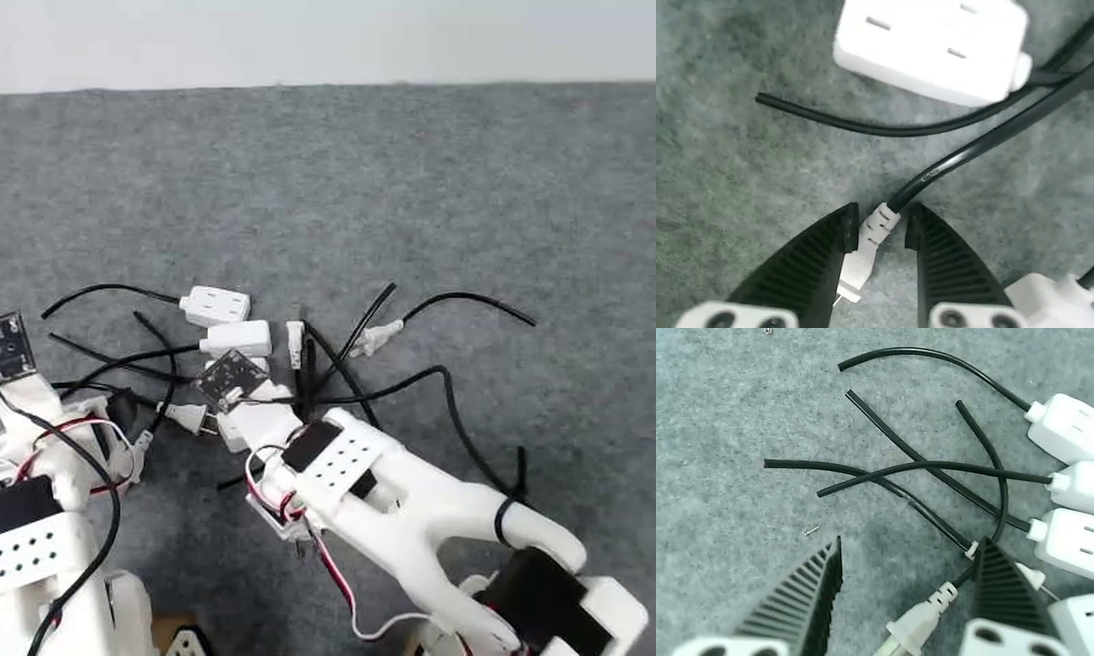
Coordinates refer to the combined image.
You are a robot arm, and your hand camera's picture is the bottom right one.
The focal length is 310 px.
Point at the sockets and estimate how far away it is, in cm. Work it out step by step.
Location: (1067, 428)
Edges: (1059, 393), (1059, 459)
Size in pixels = 459 - 393 = 66 px
Actual size: about 3.3 cm
Depth = focal length * actual size / size in pixels = 310 * 3.3 / 66 = 15.5 cm
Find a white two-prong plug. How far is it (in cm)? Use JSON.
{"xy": [919, 624], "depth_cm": 12.3}
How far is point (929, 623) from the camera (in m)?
0.124
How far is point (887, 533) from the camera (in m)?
0.149
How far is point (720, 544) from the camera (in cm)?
14.2
